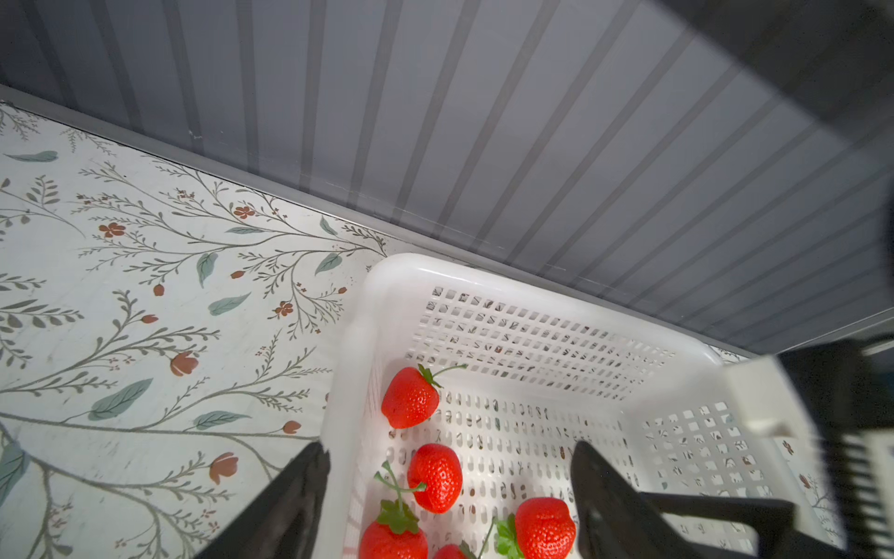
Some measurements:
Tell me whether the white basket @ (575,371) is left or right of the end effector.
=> right
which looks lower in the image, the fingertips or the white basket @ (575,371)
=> the fingertips
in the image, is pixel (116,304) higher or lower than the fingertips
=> higher
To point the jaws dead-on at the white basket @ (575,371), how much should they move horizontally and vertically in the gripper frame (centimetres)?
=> 12.2 right; 11.8 down
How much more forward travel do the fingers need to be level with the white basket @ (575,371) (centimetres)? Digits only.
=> 16.5
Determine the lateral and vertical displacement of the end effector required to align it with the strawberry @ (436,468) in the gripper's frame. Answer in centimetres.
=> 0.7 left; 11.0 down
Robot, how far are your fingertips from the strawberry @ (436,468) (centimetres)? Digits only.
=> 13.1
